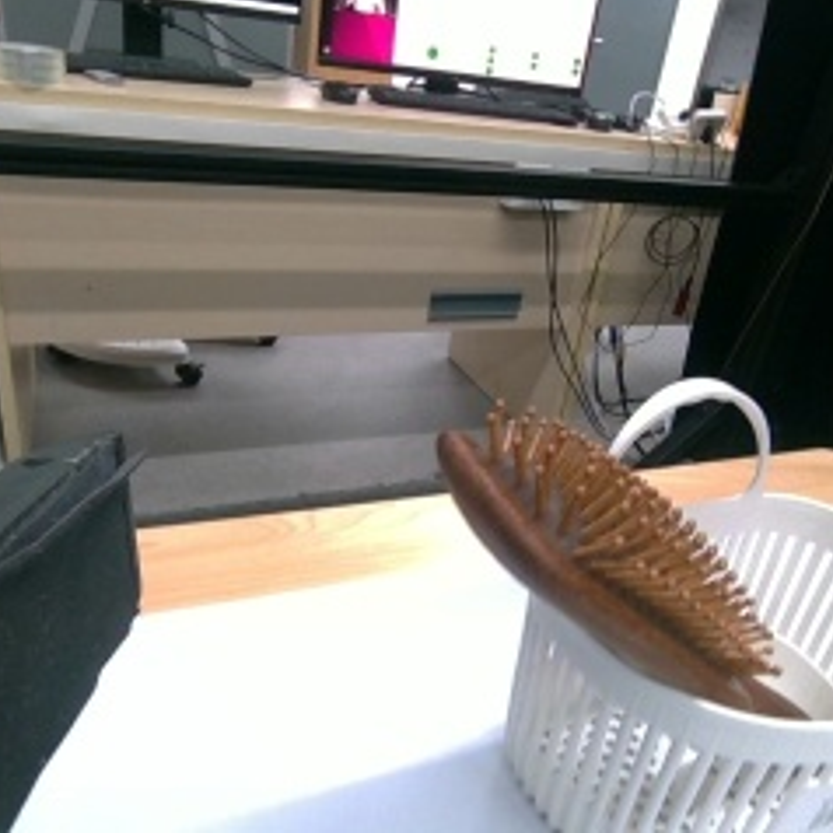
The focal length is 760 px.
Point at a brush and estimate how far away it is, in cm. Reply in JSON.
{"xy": [603, 547], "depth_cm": 19.9}
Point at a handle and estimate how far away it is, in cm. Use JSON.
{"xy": [694, 390], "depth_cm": 29.0}
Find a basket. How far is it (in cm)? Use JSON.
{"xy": [638, 757], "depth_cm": 24.3}
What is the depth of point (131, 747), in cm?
29.8
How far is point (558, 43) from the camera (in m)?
1.685
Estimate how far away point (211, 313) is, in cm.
139.4
